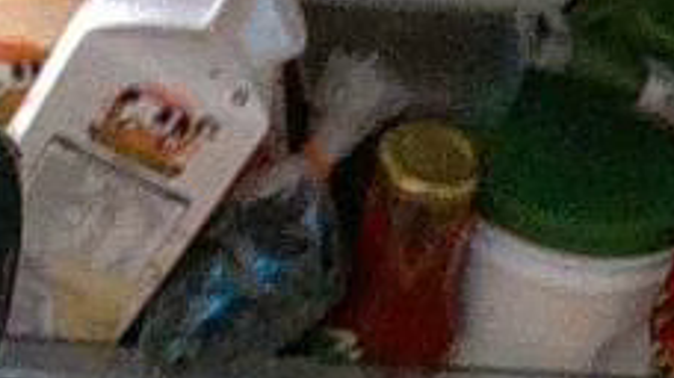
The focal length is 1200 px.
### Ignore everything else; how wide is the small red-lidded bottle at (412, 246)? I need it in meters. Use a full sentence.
A gripper closing on the small red-lidded bottle at (412, 246) needs an opening of about 0.04 m.

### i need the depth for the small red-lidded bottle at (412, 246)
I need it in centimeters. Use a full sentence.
In this image, the depth of the small red-lidded bottle at (412, 246) is roughly 44 cm.

